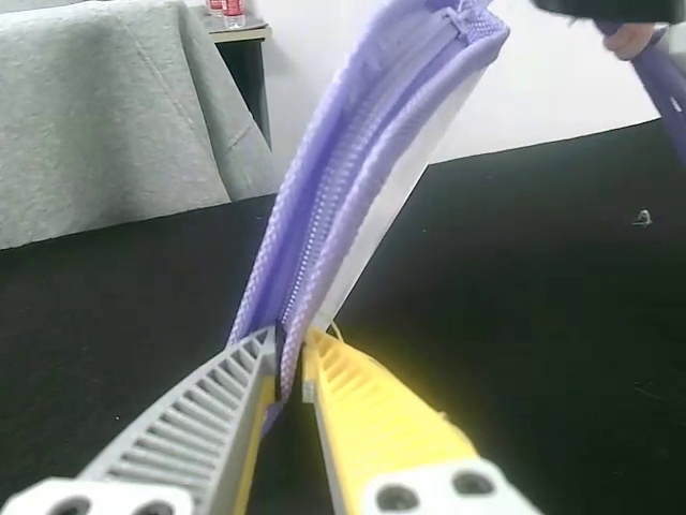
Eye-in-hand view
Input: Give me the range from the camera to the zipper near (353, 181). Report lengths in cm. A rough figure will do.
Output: 12 cm.
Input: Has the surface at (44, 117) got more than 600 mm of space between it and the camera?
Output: Nope.
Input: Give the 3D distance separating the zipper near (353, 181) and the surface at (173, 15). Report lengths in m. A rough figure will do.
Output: 0.39 m.
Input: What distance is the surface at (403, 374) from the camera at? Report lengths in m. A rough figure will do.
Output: 0.28 m.
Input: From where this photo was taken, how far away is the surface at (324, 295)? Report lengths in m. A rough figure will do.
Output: 0.13 m.
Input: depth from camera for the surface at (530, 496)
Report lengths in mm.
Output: 222 mm.
